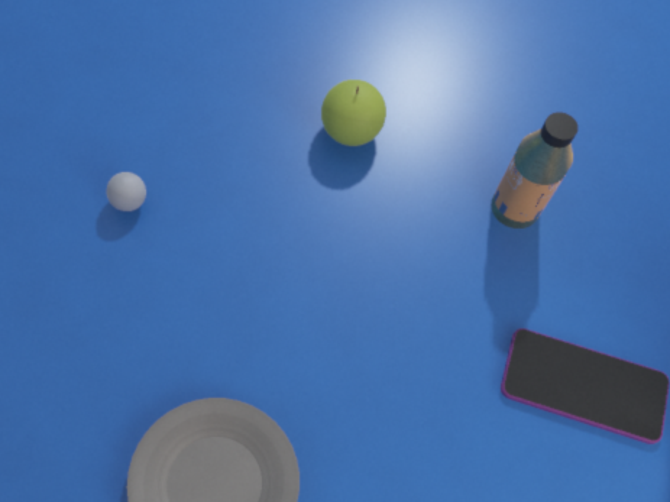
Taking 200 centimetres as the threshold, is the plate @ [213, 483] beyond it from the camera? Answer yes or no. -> no
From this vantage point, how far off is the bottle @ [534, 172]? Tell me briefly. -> Looks like 75.7 centimetres.
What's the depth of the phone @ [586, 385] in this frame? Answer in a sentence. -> The camera is 75.9 centimetres from the phone @ [586, 385].
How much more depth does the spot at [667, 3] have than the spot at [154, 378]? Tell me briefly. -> Roughly 27.7 centimetres farther from the camera.
